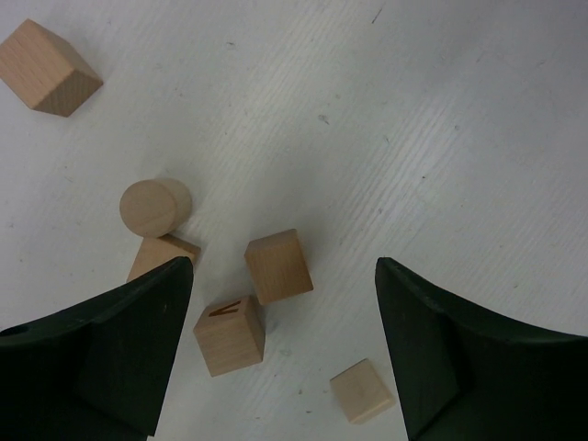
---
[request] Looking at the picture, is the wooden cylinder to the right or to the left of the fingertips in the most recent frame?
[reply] left
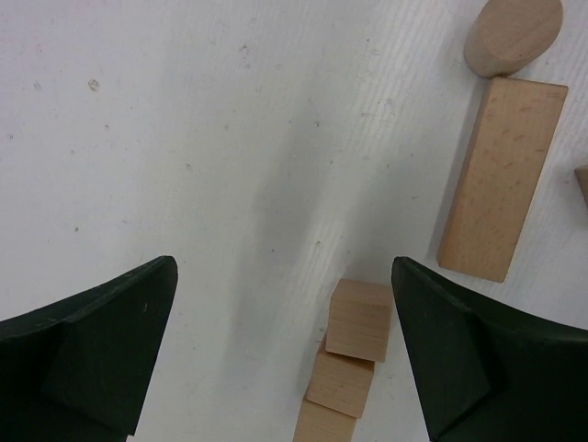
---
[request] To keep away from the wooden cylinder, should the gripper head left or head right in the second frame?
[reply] left
